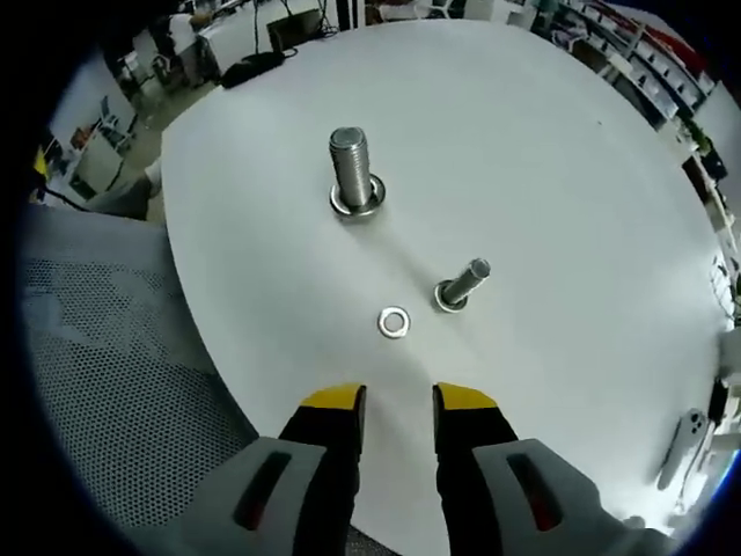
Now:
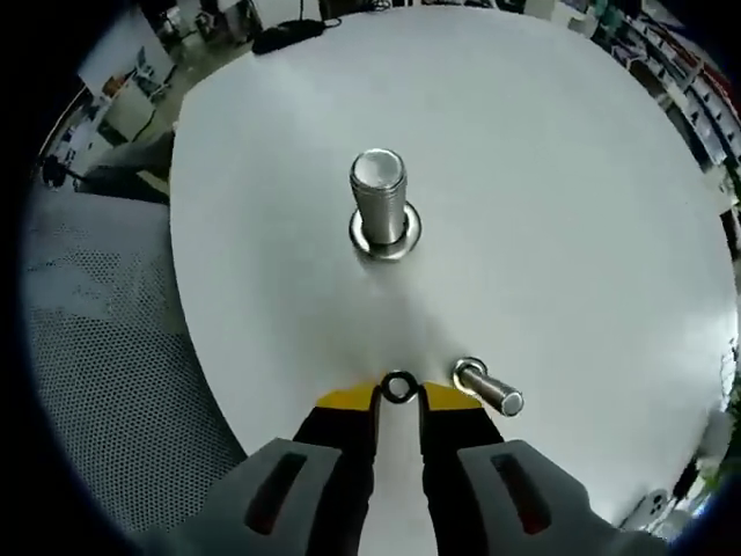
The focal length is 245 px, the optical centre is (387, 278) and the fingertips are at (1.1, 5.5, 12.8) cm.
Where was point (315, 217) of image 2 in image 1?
[298, 200]
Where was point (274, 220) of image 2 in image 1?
[263, 209]
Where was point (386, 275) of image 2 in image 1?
[363, 231]
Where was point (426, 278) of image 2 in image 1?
[396, 227]
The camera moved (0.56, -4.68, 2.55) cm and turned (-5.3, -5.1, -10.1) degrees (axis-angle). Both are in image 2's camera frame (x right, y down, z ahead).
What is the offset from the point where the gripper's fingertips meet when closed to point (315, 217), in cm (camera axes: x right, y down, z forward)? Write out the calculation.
In image 1: (298, 200)
Lens distortion: too large to triangulate
Depth by eye ≈ 14.4 cm
Right of the camera ≈ -4.5 cm
Down from the camera ≈ -3.8 cm
Offset = (right, down, depth) − fingertips = (-4.5, -3.8, 14.4) − (1.1, 5.5, 12.8) = (-5.6, -9.3, 1.6) cm
Between the fingers? no
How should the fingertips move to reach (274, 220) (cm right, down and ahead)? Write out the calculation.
In image 1: (263, 209)
Lens distortion: too large to triangulate
Depth by eye ≈ 14.5 cm
Right of the camera ≈ -7.4 cm
Down from the camera ≈ -3.8 cm
Offset = (right, down, depth) − fingertips = (-7.4, -3.8, 14.5) − (1.1, 5.5, 12.8) = (-8.5, -9.3, 1.7) cm
Between the fingers? no
